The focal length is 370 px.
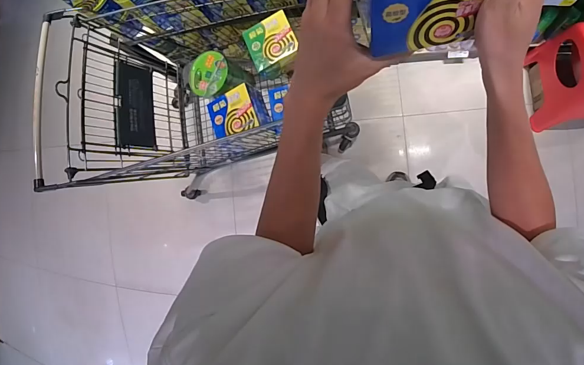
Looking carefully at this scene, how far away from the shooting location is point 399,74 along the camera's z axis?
58.48 inches

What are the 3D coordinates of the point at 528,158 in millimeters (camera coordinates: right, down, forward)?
(237, -17, 312)

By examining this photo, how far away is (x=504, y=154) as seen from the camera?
1.063 feet

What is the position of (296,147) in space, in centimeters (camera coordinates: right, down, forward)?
(0.5, -3.7, 38.4)

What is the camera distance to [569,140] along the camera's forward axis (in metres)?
1.294

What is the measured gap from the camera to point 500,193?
1.163ft

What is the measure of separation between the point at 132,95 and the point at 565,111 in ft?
5.032

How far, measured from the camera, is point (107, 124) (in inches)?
36.56

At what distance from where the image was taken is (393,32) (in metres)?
0.282

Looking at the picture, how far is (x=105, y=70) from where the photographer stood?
36.66 inches

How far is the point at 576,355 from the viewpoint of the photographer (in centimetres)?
18.3

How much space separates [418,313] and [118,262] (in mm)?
1831

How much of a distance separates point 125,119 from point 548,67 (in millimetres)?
1474

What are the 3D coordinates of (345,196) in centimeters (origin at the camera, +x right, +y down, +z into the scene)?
(9.7, 2.6, 65.7)

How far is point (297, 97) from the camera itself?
1.190ft
